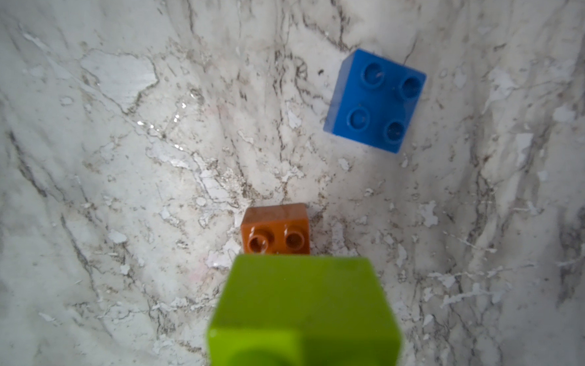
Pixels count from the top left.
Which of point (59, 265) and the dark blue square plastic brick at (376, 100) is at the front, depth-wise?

dark blue square plastic brick at (376, 100)

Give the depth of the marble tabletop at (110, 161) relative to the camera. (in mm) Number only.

108

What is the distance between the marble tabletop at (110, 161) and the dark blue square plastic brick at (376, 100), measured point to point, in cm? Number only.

12.6

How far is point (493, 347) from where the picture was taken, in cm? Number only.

15.8

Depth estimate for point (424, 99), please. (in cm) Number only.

11.1

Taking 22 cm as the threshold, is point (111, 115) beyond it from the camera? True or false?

False

